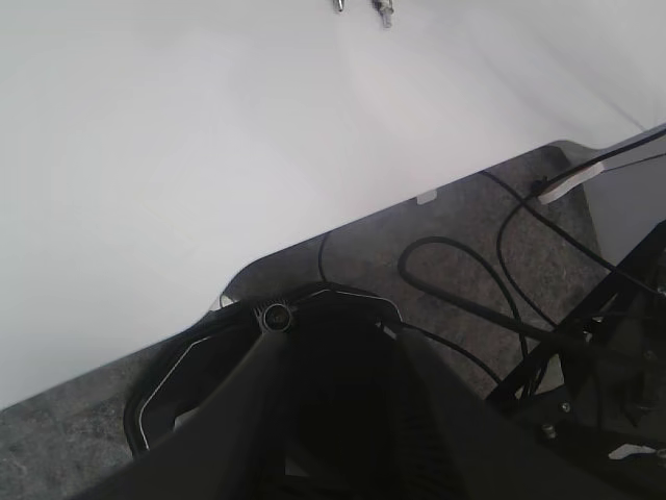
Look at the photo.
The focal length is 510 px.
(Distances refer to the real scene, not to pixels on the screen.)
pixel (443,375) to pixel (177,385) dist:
31.3 inches
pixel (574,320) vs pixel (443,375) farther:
Pixel (574,320)
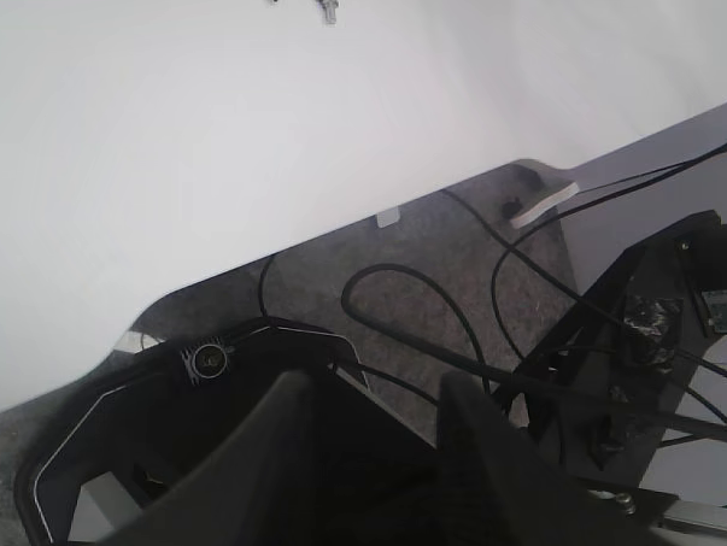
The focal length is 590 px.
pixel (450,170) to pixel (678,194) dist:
38.5 inches
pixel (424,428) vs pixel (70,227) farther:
Pixel (424,428)
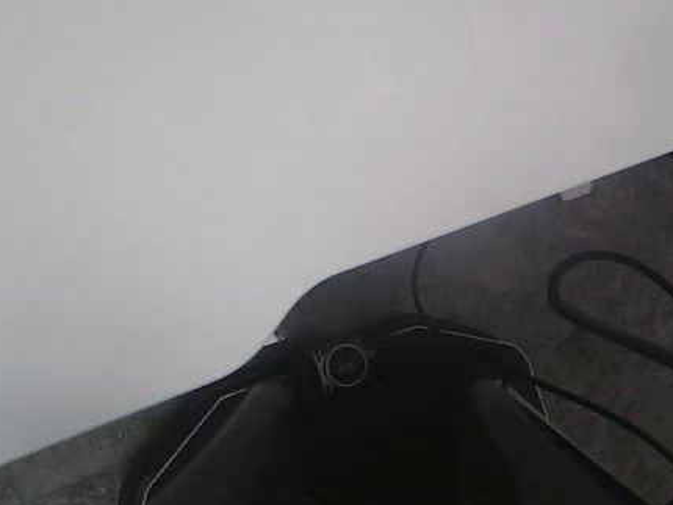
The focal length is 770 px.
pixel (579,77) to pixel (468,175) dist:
3.4 inches
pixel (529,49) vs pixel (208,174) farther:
Pixel (529,49)
